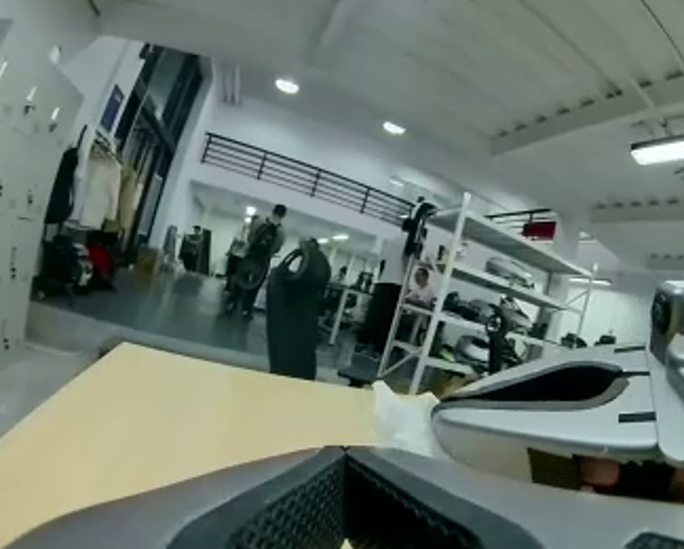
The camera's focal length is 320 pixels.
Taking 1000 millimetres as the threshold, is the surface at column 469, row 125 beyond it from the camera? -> Yes
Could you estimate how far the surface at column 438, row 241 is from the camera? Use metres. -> 2.953 metres
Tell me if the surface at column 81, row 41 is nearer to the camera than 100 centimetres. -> No
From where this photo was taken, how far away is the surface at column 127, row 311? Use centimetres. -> 256.2 centimetres
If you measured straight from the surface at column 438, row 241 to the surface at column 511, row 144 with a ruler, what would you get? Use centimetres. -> 115.1 centimetres
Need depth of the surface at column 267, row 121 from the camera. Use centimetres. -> 446.3 centimetres
